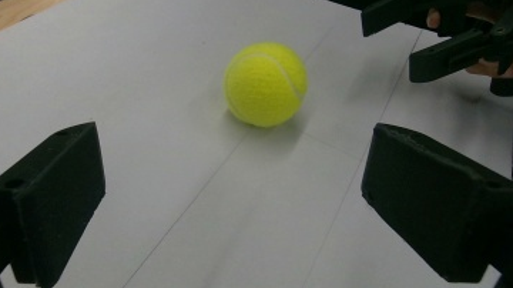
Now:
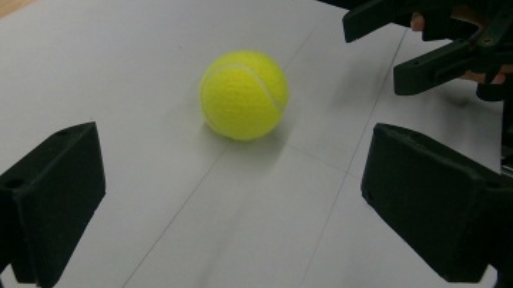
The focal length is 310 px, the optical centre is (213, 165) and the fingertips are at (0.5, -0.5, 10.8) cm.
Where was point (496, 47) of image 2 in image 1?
[509, 36]
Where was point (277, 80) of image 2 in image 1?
[297, 69]
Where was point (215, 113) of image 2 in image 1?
[239, 99]
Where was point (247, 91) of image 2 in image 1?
[269, 79]
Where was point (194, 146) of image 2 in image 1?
[215, 133]
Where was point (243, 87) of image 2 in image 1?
[266, 74]
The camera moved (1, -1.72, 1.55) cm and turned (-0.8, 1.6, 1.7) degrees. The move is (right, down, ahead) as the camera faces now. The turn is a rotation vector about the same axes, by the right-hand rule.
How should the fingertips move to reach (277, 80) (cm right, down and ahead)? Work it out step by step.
In image 1: (297, 69)
Lens distortion: small
Corrected for the turn = (297, 69) rotated by (0.8, -1.6, -1.7) degrees = (285, 63)
Disparity in y = 63 - 80 = -17 px
Pixels from centre = 63 - 165 = -102 px
Depth = (focal length × move down - pixels from centre × move ahead) / disparity = (310 × (-1.72) - (-102) × 1.55) / (-17) = (-533.2 - (-158.1)) / (-17) = -375.1 / (-17) = 22.1 cm
Right of the camera = (x - centre x) × depth / focal length = (277 - 213) × 22.1 / 310 = 4.6 cm
Down from the camera = (y - centre y) × depth / focal length = (80 - 165) × 22.1 / 310 = -6.1 cm
Offset = (right, down, depth) - fingertips = (4.6, -6.1, 22.1) - (0.5, -0.5, 10.8) = (4.1, -5.6, 11.3) cm
Between the fingers? no
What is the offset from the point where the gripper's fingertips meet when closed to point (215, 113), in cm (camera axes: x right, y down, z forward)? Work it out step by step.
In image 1: (239, 99)
Lens distortion: small
Corrected for the turn = (239, 99) rotated by (0.8, -1.6, -1.7) degrees = (228, 94)
Disparity in y = 94 - 113 = -19 px
Pixels from centre = 94 - 165 = -71 px
Depth = (focal length × move down - pixels from centre × move ahead) / disparity = (310 × (-1.72) - (-71) × 1.55) / (-19) = (-533.2 - (-110.05)) / (-19) = -423.15 / (-19) = 22.3 cm
Right of the camera = (x - centre x) × depth / focal length = (215 - 213) × 22.3 / 310 = 0.1 cm
Down from the camera = (y - centre y) × depth / focal length = (113 - 165) × 22.3 / 310 = -3.7 cm
Offset = (right, down, depth) - fingertips = (0.1, -3.7, 22.3) - (0.5, -0.5, 10.8) = (-0.4, -3.2, 11.5) cm
Between the fingers? no
